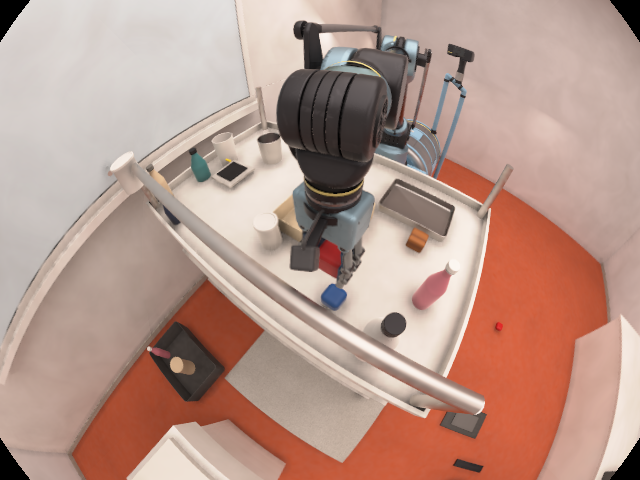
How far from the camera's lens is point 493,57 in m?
1.12

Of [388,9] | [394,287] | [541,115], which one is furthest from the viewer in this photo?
[388,9]

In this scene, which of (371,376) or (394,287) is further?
(394,287)

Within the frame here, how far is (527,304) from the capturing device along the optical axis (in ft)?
3.92

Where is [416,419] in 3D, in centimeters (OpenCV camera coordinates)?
(52.6, 97.8, 88.3)

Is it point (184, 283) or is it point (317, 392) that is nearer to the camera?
point (317, 392)

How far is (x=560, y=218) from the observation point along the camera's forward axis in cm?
157.2

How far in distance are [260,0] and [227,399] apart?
2.13 m

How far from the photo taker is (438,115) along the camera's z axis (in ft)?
3.81

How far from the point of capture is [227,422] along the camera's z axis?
0.85 m

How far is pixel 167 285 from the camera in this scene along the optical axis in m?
1.14

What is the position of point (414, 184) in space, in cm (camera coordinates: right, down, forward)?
(34.3, -20.2, 75.9)

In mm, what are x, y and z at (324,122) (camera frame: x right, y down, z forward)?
(3, -83, 146)

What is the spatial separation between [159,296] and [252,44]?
1510mm

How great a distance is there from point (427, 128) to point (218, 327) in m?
1.86

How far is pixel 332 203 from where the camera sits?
0.22 metres

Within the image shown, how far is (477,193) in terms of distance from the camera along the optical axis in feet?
6.23

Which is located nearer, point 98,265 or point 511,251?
point 98,265

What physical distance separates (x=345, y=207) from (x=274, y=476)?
113.7 cm

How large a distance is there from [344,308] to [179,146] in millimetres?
884

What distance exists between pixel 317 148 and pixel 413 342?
0.47 meters

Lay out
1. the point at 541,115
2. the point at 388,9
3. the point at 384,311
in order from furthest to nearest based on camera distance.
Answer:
1. the point at 388,9
2. the point at 541,115
3. the point at 384,311

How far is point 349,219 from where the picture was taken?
0.23 meters
